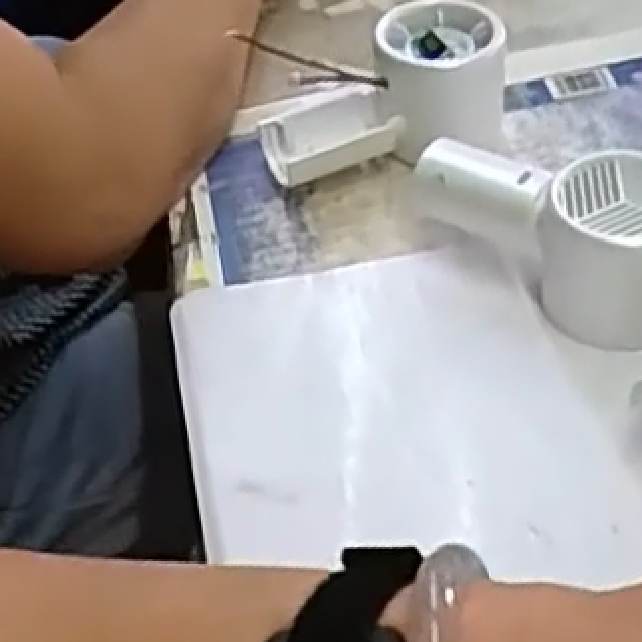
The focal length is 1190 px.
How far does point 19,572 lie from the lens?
333 millimetres

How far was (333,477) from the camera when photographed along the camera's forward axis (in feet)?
1.394

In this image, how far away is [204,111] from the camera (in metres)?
0.530

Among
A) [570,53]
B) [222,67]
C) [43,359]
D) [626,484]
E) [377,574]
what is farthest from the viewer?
[43,359]

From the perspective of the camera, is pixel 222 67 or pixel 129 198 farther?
pixel 222 67

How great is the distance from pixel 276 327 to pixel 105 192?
8.6 cm

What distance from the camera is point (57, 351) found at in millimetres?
717

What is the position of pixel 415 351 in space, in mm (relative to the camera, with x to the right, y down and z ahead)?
(37, 12, 466)

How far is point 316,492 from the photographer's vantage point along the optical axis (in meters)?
0.421

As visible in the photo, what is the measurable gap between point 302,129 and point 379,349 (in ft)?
0.403

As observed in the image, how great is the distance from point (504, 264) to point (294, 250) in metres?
0.091

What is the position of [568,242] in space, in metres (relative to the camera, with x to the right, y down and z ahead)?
(0.094, -0.030, 0.447)

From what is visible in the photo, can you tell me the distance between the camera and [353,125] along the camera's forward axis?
0.527 metres

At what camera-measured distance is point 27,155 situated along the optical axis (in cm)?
46.4

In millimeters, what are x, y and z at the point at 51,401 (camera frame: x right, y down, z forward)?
(-155, 46, 714)

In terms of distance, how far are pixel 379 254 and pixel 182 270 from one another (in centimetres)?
8.3

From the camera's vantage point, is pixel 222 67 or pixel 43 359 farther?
pixel 43 359

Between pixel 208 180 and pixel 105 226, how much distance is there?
0.245 feet

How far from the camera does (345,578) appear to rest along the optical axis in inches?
11.81

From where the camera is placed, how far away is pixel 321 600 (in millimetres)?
292

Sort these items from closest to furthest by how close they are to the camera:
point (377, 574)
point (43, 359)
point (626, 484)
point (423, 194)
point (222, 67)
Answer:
point (377, 574), point (626, 484), point (423, 194), point (222, 67), point (43, 359)

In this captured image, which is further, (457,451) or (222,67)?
(222,67)

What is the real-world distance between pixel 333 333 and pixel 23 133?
5.49 inches
